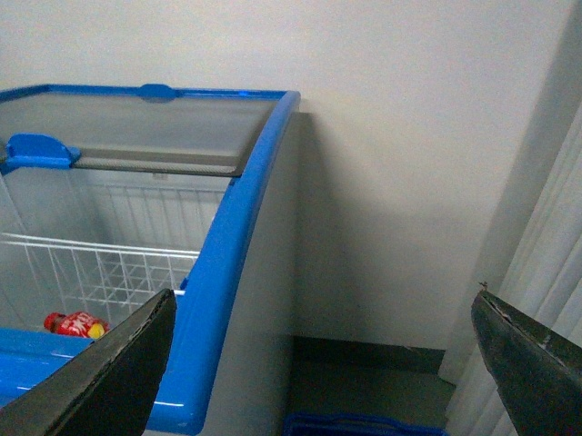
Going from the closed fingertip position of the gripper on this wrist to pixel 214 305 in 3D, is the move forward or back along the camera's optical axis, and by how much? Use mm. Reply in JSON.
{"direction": "forward", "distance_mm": 151}

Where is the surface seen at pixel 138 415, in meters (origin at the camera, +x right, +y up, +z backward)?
(-0.035, -0.044, -0.082)

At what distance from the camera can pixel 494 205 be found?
757 mm

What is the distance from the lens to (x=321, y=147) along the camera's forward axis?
29.30 inches

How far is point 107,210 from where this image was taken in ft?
2.635

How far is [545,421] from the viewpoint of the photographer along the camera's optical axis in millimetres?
76

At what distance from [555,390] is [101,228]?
0.896 metres

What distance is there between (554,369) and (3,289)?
2.503ft

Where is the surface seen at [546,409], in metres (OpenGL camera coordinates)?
(0.054, -0.039, -0.075)

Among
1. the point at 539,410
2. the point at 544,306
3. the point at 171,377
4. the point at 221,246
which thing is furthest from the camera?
the point at 544,306

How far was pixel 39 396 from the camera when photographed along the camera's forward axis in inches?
2.48

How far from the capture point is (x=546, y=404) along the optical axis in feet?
0.246

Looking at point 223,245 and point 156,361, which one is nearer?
point 156,361

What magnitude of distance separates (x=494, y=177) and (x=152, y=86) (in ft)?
2.334

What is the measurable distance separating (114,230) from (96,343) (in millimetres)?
835

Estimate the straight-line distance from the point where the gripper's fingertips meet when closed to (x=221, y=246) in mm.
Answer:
217

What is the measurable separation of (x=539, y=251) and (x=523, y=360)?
605mm

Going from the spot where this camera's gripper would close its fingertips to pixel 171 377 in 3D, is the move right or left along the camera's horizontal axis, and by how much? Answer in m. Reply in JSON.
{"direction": "left", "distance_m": 0.076}

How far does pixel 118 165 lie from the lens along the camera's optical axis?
440mm

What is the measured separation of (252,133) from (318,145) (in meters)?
0.245

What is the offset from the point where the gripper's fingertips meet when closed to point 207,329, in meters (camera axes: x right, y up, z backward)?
(-0.062, -0.047, -0.134)

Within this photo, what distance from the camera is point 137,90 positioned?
73.6cm

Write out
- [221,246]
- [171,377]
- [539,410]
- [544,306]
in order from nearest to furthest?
[539,410] < [171,377] < [221,246] < [544,306]

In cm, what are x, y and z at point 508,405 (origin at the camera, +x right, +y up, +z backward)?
(5.2, -4.4, -8.6)

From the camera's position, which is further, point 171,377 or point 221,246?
point 221,246

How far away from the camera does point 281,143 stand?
496 mm

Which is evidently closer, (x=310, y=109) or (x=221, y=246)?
(x=221, y=246)
